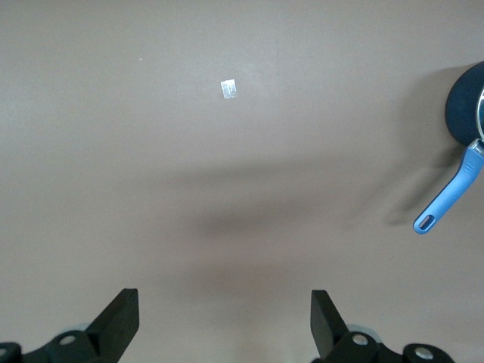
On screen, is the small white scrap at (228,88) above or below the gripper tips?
above

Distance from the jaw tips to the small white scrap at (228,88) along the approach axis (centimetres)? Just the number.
37.3

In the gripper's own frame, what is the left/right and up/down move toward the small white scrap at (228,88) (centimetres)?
left 1.9; up 20.2

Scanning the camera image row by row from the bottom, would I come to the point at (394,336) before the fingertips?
yes

